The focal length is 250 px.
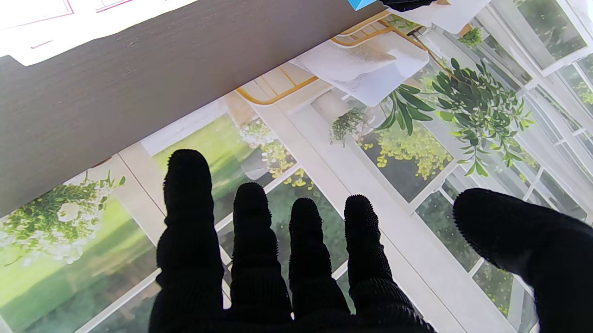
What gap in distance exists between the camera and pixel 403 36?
684 millimetres

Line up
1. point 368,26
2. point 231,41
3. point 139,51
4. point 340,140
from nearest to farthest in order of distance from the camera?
point 139,51
point 231,41
point 340,140
point 368,26

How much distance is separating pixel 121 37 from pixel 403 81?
578 mm

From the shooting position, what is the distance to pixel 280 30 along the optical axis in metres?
0.45

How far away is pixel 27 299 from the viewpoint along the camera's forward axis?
0.39 metres

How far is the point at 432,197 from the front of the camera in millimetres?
548

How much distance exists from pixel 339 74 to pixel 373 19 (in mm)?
223

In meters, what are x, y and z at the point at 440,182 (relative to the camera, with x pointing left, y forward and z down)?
(-0.307, 0.562, 0.042)

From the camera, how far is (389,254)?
499 millimetres

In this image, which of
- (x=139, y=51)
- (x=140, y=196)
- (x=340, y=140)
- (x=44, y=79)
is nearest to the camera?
(x=44, y=79)

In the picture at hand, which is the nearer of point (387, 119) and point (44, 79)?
point (44, 79)

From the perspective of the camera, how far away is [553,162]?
68.1 centimetres

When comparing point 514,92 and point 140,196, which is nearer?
point 140,196

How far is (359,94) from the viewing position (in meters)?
0.59

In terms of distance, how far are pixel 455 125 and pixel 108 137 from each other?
71.6 cm

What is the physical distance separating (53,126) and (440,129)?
696 mm

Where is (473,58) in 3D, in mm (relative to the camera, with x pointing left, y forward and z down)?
(-493, 726, -304)

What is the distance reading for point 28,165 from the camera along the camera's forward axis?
0.32 meters

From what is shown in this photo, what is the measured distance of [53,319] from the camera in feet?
1.29

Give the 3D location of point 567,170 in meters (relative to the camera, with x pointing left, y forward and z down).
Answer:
(-0.732, 0.687, 0.019)

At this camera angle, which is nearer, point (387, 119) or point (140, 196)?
point (140, 196)

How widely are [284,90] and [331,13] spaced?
183 millimetres

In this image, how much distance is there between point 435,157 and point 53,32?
636mm
